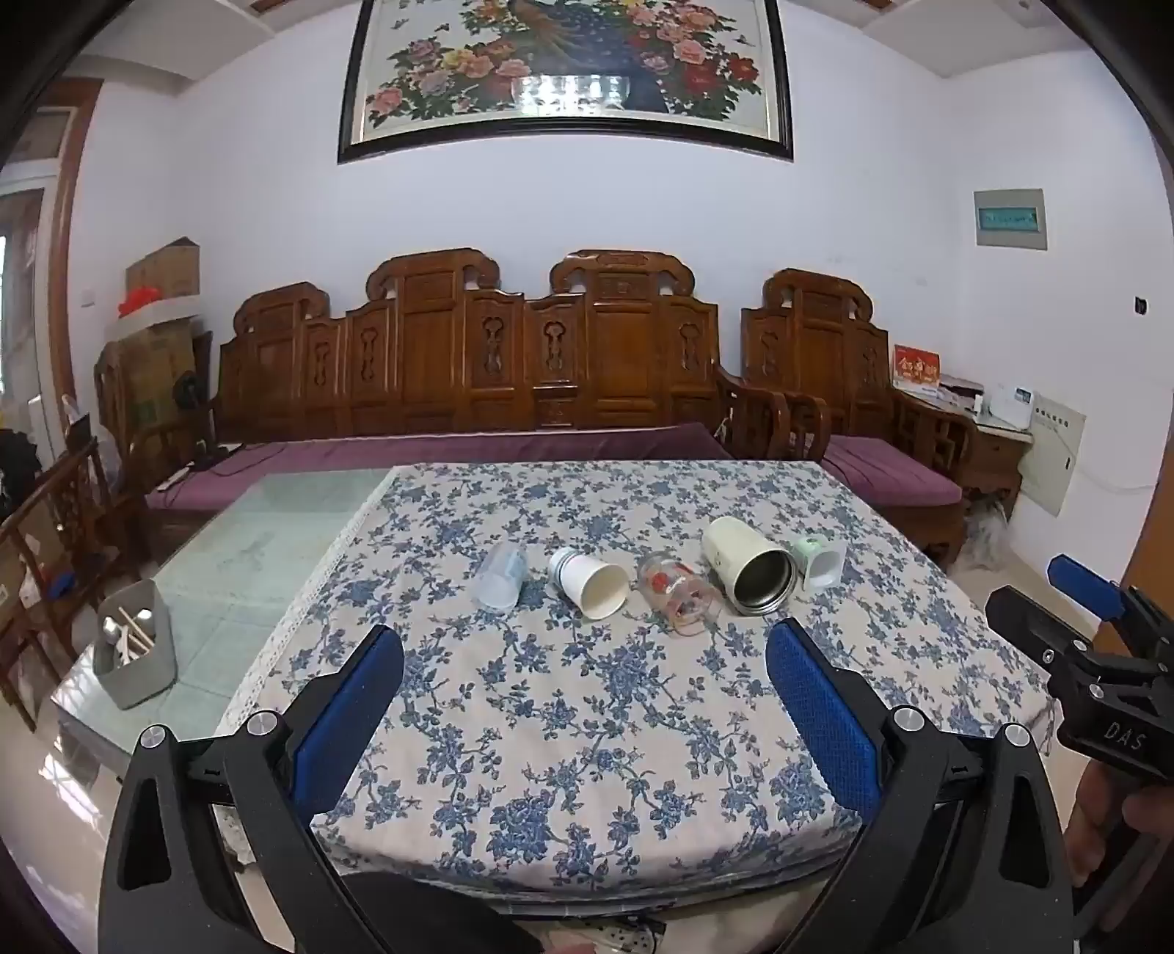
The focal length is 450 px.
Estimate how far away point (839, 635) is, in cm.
47.2
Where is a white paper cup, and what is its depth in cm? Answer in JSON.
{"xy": [596, 588], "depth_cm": 51.0}
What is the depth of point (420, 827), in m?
0.27
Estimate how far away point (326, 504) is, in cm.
78.3
